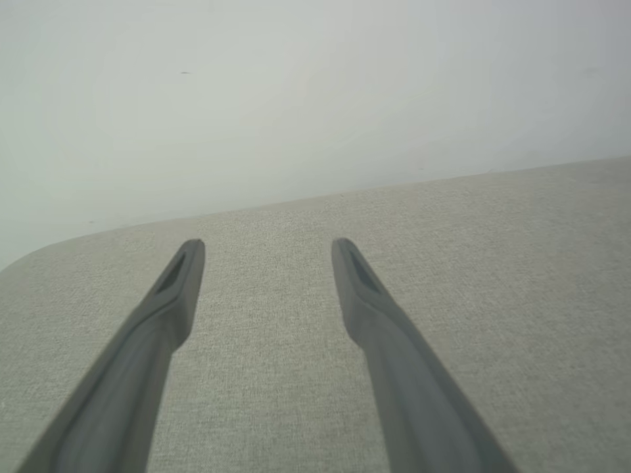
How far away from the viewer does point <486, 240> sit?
0.284 m.
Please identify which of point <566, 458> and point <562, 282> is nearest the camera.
Point <566, 458>.
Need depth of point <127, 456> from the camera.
0.056 m.
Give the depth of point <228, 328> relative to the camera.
0.230 m.
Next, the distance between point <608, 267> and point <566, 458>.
0.154 m.
